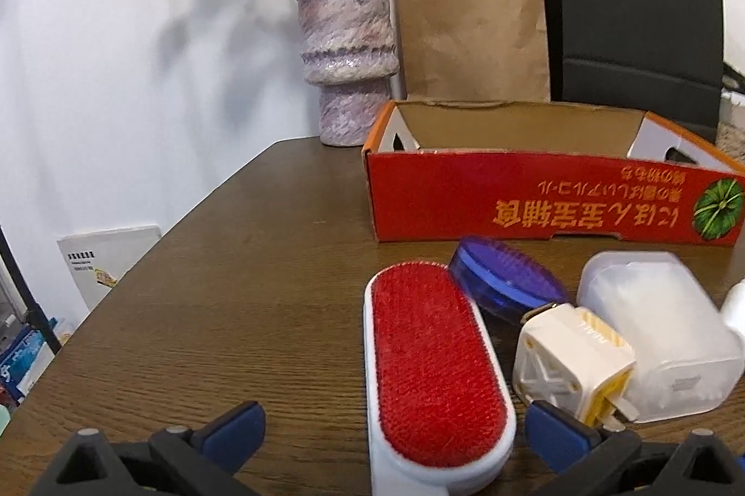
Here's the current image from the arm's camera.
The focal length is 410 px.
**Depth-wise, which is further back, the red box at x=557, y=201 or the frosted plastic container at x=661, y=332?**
The red box is farther.

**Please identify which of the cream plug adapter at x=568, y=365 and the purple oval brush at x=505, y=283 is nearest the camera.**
I'd say the cream plug adapter.

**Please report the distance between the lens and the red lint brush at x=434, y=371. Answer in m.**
I'd estimate 0.160 m.

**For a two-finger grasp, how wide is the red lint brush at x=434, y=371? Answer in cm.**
That'd be about 5.5 cm.

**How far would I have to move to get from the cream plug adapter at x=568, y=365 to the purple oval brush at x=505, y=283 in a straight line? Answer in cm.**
About 5.9 cm apart.

